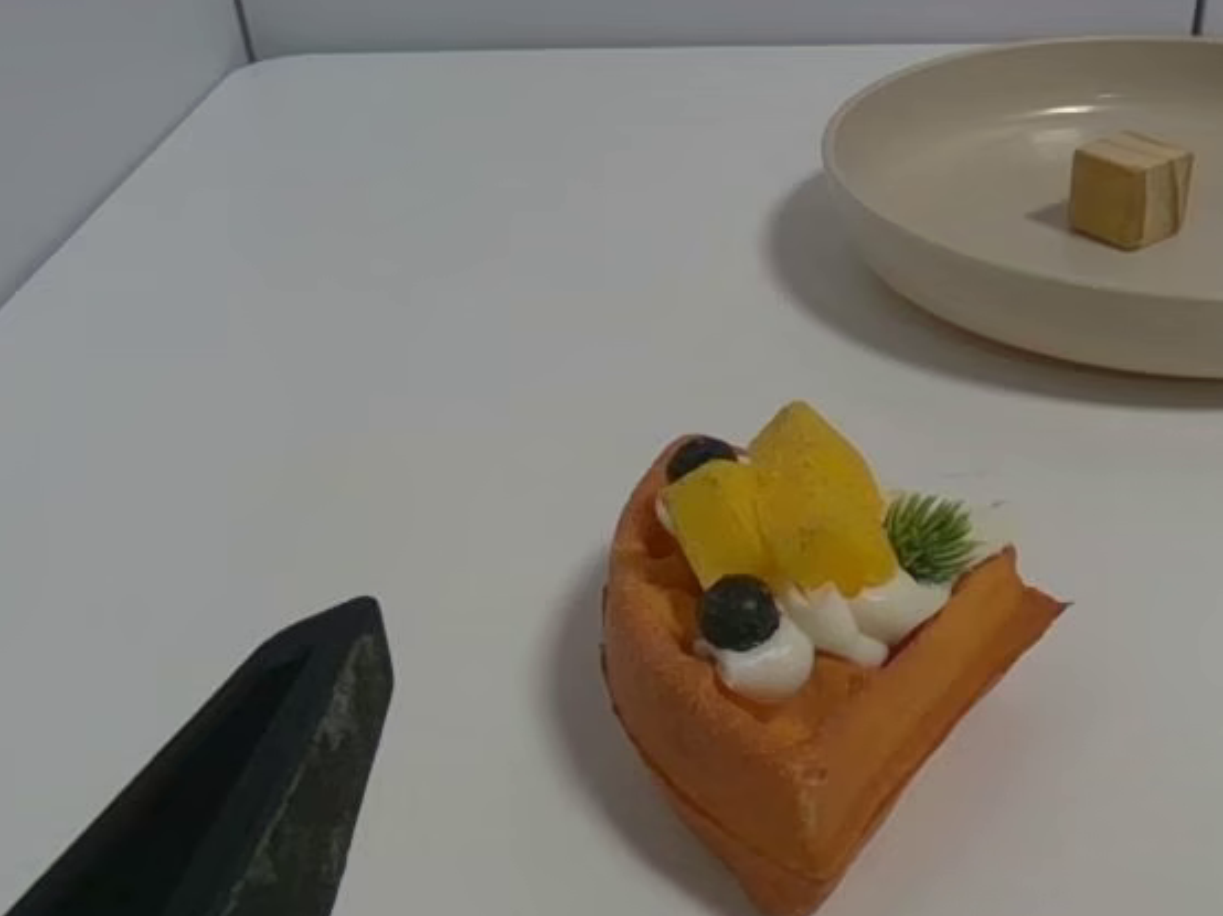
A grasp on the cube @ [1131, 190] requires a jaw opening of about 3.5 cm.
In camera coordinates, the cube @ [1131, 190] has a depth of 41.9 cm.
